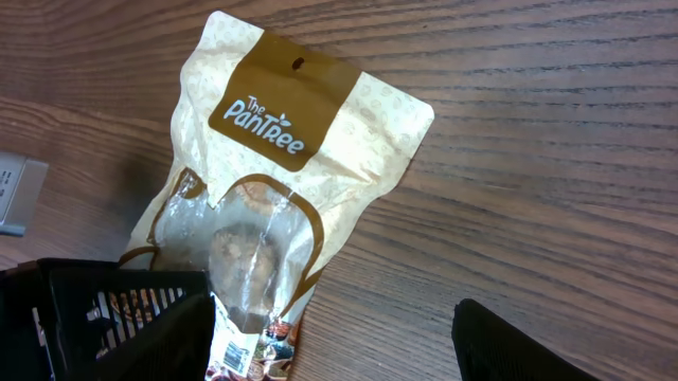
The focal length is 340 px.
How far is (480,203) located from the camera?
6.64 inches

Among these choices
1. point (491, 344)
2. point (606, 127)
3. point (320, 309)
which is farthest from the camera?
point (320, 309)

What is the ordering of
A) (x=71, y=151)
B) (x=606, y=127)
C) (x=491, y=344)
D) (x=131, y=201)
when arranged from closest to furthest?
1. (x=491, y=344)
2. (x=606, y=127)
3. (x=131, y=201)
4. (x=71, y=151)

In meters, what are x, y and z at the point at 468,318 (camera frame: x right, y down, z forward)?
(0.033, 0.032, 0.084)

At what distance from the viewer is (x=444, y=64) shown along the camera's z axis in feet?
0.547

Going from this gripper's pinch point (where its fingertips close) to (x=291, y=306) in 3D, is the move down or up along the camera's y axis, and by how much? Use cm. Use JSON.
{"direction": "down", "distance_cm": 3.6}

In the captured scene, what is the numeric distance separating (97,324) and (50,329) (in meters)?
0.020

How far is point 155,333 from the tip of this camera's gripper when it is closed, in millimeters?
45

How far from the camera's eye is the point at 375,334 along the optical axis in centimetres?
20.2

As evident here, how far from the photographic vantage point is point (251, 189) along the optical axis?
199mm

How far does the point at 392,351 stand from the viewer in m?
0.199

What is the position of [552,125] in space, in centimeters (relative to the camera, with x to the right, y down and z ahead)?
(9.6, -2.8, 15.2)

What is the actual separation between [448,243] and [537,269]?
0.042m

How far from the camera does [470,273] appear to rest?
0.175 m

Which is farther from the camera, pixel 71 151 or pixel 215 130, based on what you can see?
pixel 71 151

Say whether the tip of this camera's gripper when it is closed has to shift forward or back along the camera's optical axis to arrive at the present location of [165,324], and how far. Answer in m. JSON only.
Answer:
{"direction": "back", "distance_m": 0.020}

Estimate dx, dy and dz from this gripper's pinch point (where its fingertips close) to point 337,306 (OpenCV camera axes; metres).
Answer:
(0.001, 0.037, 0.115)

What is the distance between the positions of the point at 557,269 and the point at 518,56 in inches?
3.92

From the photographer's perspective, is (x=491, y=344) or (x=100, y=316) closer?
(x=491, y=344)

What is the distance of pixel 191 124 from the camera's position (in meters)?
0.219

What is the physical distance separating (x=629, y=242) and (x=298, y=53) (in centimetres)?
18.5

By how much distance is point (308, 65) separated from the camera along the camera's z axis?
0.191 m

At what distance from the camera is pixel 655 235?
0.142m

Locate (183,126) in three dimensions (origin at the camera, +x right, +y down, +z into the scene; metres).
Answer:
(-0.099, -0.041, 0.223)

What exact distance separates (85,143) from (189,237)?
0.152 meters

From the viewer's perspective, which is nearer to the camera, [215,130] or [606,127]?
[606,127]

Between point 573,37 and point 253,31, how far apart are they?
6.54 inches
